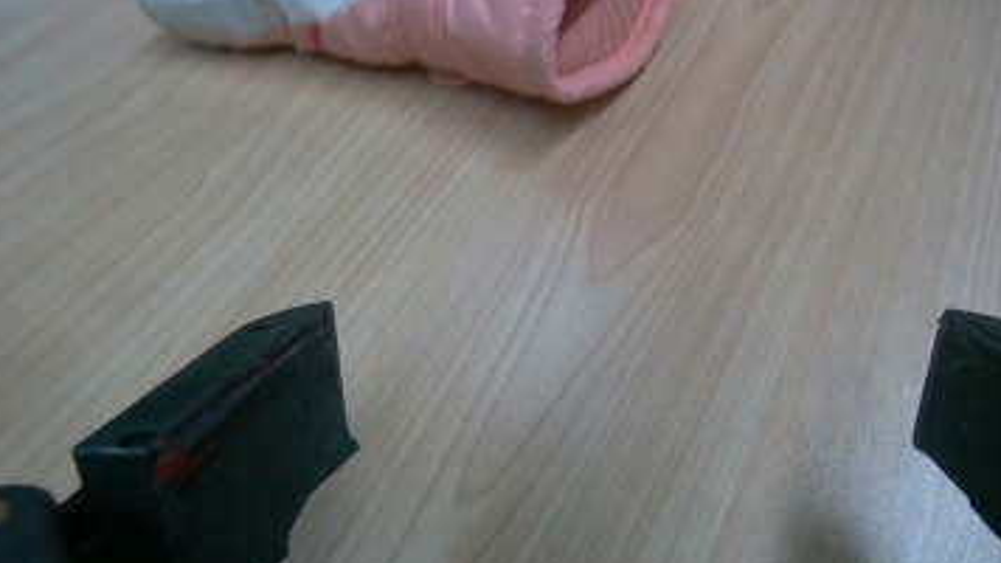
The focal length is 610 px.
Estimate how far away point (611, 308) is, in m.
0.144
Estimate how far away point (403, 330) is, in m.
0.146
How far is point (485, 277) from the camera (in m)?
0.153
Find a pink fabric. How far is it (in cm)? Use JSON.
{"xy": [541, 35], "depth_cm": 15.9}
